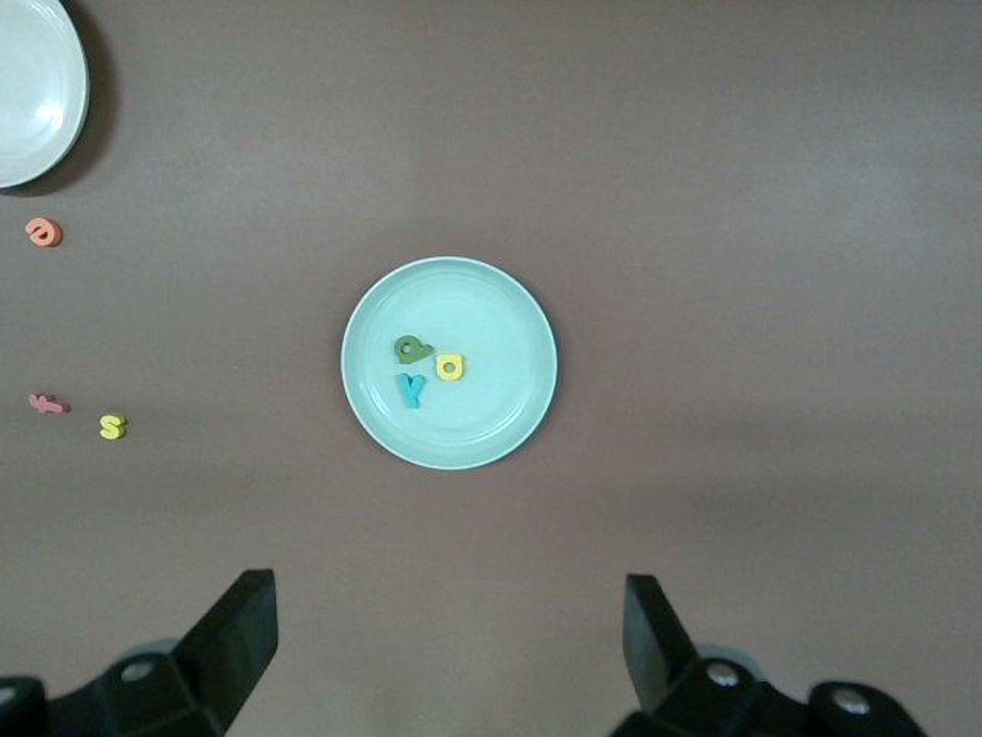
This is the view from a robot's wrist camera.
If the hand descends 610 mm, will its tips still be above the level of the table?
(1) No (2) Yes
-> 1
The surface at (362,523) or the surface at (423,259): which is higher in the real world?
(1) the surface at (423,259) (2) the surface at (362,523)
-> 1
